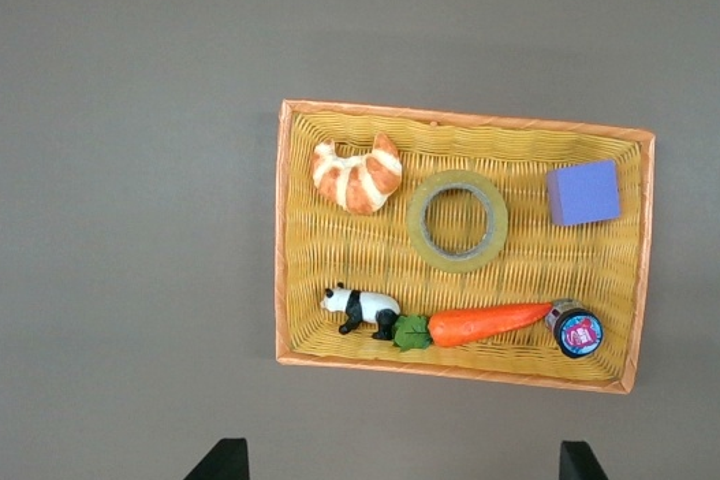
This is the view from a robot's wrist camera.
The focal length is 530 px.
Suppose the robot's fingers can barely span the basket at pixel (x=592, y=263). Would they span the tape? yes
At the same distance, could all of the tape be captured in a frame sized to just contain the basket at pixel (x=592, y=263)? yes
